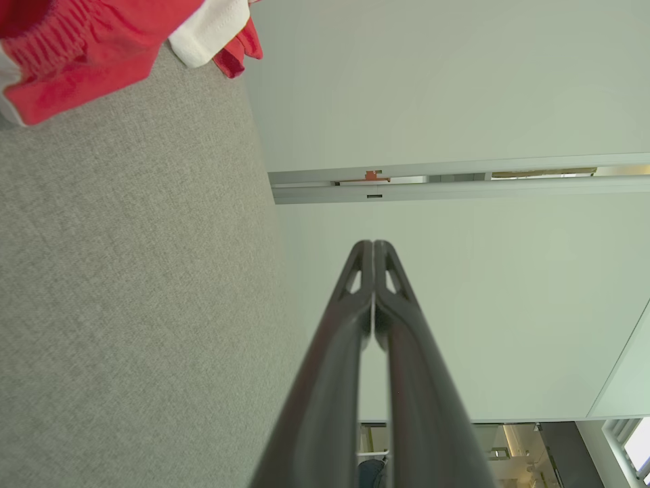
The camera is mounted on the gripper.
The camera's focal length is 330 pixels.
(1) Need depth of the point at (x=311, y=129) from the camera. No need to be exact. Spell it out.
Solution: sixty-nine centimetres
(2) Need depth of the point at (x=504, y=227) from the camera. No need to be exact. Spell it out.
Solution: seventy-five centimetres
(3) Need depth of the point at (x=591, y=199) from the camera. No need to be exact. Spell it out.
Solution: sixty-nine centimetres
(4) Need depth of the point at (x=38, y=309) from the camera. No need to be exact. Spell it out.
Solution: fifteen centimetres
